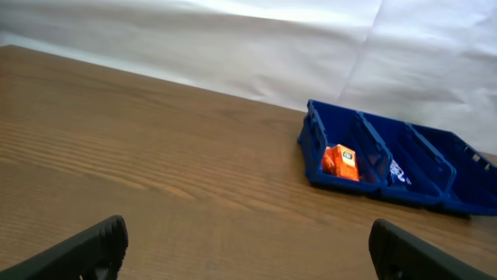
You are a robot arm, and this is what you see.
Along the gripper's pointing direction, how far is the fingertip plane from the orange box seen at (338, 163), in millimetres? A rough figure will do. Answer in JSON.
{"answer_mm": 266}

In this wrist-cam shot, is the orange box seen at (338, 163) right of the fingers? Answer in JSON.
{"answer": true}

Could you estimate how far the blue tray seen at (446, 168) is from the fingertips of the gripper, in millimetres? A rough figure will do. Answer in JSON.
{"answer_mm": 403}

